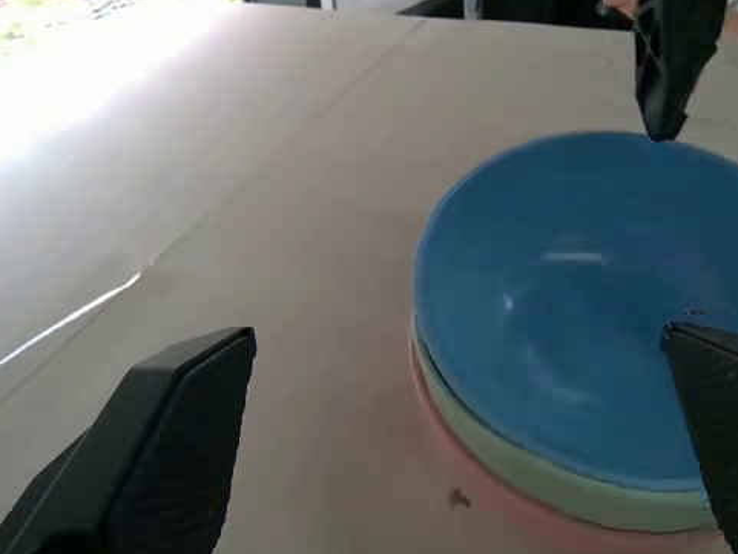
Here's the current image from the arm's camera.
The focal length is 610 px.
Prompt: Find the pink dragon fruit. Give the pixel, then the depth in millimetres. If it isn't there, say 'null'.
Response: null

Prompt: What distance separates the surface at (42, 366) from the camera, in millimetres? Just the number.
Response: 303

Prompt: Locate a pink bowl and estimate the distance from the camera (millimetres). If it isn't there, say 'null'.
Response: (588, 539), 201 millimeters

